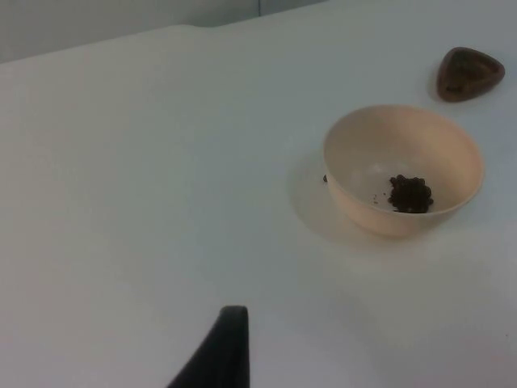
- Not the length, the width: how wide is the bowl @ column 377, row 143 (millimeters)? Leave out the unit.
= 141
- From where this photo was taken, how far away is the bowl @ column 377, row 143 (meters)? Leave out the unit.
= 0.525
